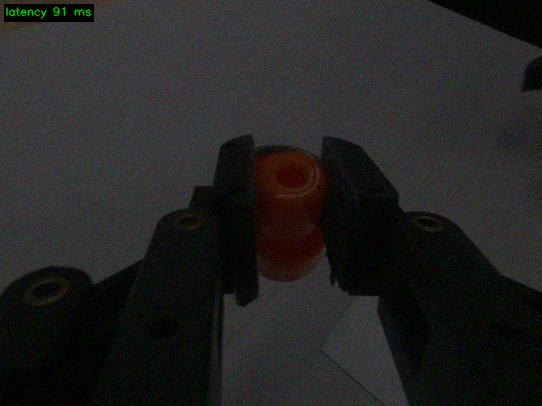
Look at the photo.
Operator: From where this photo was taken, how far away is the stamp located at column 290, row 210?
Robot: 0.098 metres.
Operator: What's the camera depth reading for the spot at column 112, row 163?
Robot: 0.220 metres.
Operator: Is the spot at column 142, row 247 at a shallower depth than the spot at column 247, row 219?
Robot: No.
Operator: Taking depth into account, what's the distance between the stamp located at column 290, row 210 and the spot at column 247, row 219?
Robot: 0.021 metres.
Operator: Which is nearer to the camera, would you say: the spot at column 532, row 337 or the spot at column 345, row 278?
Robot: The spot at column 532, row 337.
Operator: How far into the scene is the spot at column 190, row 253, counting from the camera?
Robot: 0.066 metres.
